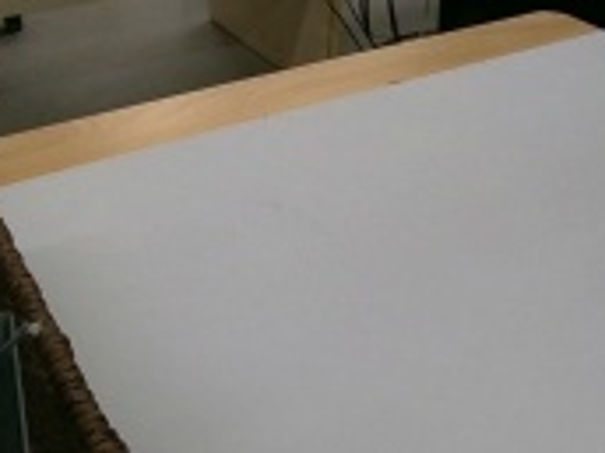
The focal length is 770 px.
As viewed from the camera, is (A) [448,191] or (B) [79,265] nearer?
(B) [79,265]

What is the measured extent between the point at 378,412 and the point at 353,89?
345 millimetres

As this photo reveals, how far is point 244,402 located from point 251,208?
0.146 meters

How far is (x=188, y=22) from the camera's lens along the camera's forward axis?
220.0cm

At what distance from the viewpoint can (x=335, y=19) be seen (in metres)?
1.780

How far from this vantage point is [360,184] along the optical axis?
18.38 inches

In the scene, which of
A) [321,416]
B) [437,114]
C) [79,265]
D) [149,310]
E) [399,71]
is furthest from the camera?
[399,71]

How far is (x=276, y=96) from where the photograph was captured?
0.597 metres

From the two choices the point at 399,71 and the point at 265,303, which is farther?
the point at 399,71

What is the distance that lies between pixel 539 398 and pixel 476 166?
19.3 centimetres

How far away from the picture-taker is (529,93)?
579mm

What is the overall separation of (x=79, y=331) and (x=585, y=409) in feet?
0.754

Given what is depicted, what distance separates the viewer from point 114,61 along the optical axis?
6.492 feet

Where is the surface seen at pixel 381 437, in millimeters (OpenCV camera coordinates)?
(32, 87, 308)

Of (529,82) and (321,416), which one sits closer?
(321,416)

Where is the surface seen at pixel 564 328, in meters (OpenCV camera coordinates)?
(0.126, 0.050, 0.370)

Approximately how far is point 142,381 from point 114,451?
0.600 feet

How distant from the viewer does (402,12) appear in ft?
6.741

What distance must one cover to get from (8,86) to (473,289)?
169.6cm

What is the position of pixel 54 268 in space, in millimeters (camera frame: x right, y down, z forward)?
(-127, 22, 386)

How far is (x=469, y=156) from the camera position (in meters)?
0.499

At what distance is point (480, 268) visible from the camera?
0.404 metres

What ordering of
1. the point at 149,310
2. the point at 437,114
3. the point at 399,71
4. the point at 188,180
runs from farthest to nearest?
the point at 399,71, the point at 437,114, the point at 188,180, the point at 149,310
